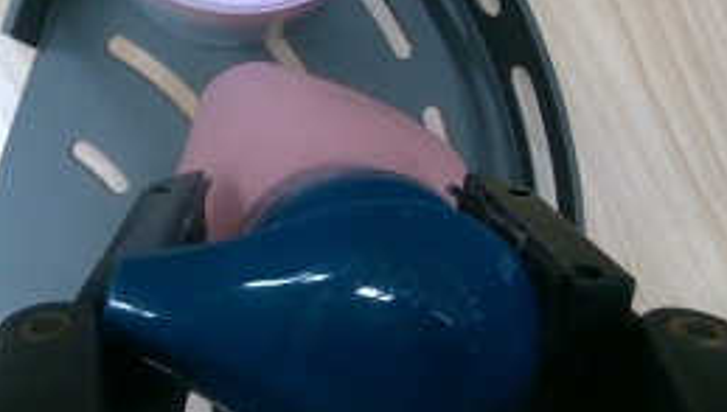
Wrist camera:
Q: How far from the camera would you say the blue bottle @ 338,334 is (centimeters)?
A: about 7.1 cm
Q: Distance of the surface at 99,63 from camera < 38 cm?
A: yes
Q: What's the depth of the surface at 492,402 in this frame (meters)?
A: about 0.076 m
